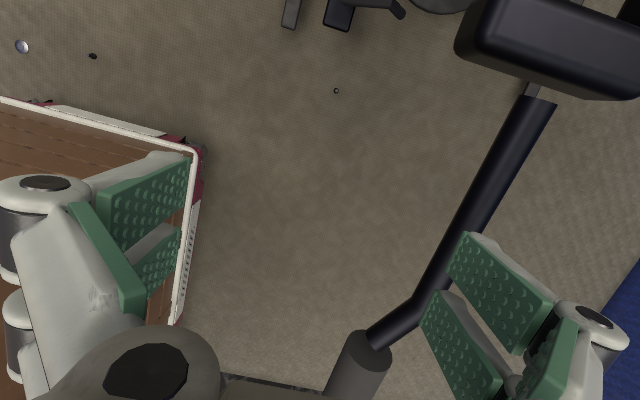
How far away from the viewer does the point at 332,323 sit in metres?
1.17

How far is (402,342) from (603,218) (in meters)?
0.84

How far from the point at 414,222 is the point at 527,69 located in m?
0.92

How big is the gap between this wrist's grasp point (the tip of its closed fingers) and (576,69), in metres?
0.14

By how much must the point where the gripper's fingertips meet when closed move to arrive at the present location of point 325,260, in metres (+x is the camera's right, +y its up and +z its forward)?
(0.021, -0.196, 0.944)

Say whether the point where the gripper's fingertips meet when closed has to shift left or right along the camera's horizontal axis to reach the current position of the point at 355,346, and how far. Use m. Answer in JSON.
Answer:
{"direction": "right", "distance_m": 0.027}

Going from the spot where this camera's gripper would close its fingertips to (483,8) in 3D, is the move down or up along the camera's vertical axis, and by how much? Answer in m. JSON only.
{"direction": "up", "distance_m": 0.106}

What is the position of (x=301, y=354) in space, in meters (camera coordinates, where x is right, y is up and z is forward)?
(-0.075, -0.629, 1.218)

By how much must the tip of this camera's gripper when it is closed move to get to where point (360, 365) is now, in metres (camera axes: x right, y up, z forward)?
(0.029, -0.094, 0.081)

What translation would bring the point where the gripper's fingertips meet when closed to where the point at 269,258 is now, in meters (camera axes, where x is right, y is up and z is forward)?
(-0.179, -0.187, 0.938)

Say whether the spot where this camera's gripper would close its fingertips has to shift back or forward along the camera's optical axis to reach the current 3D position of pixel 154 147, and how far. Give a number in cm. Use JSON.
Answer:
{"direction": "forward", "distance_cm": 60.5}

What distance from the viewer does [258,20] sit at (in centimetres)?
81.5

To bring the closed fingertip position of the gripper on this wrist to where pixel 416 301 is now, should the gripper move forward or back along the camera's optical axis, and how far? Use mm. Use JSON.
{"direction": "forward", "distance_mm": 70}

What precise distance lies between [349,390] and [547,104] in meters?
0.22

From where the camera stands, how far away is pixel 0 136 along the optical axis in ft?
1.78

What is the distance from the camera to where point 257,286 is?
1.10 meters

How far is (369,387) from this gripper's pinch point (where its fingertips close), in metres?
0.15

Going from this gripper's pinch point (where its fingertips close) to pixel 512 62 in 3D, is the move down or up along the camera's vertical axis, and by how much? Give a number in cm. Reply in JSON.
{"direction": "up", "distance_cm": 8.5}

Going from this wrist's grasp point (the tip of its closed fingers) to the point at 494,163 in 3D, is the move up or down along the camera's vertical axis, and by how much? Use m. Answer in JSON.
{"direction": "up", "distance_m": 0.040}

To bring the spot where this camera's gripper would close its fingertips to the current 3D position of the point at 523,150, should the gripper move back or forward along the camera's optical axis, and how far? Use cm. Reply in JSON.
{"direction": "forward", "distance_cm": 2.3}
